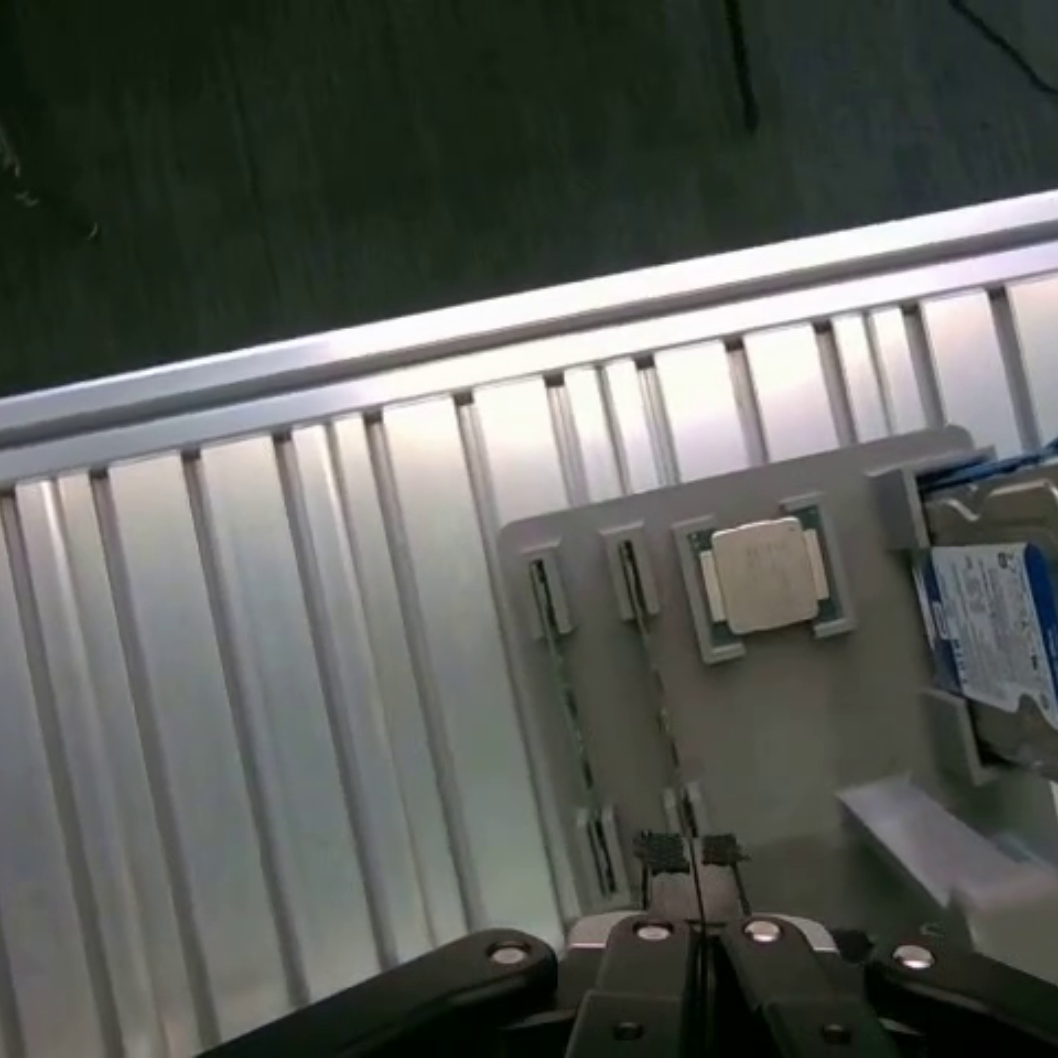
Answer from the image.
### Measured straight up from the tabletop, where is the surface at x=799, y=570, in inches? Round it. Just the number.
1

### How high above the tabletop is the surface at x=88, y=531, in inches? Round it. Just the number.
0

